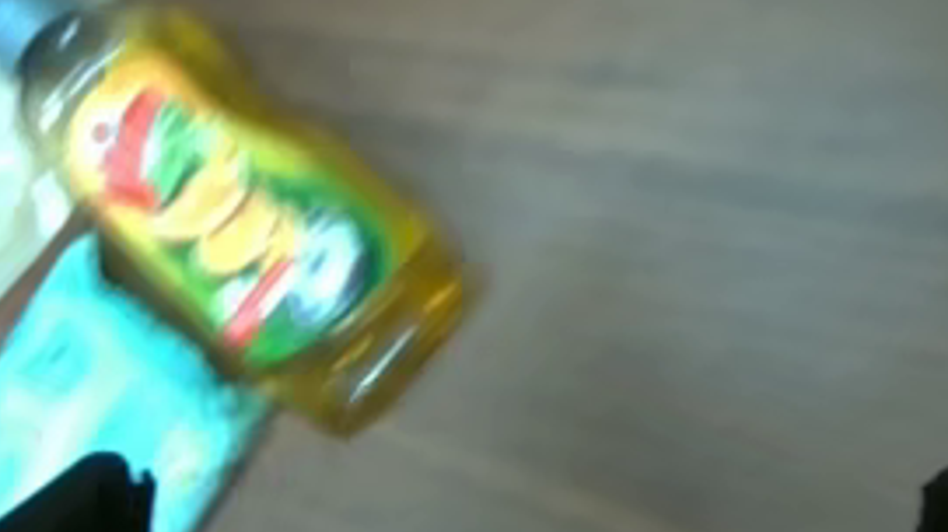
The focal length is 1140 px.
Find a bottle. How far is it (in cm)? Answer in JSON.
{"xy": [281, 250], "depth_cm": 28.4}
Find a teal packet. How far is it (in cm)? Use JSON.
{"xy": [96, 386], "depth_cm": 30.0}
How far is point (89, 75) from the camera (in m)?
0.302
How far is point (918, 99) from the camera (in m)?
0.337
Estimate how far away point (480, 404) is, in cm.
32.7
